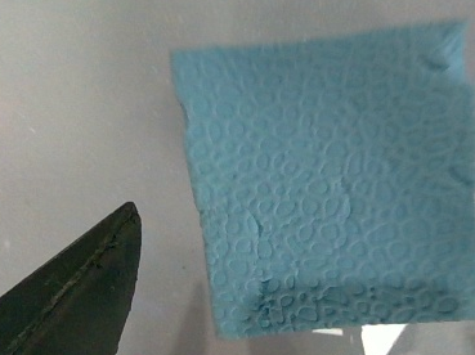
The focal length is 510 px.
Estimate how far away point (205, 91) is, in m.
0.110
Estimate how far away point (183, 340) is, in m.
0.175
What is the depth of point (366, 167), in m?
0.109
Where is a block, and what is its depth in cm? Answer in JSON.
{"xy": [331, 147], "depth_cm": 10.9}
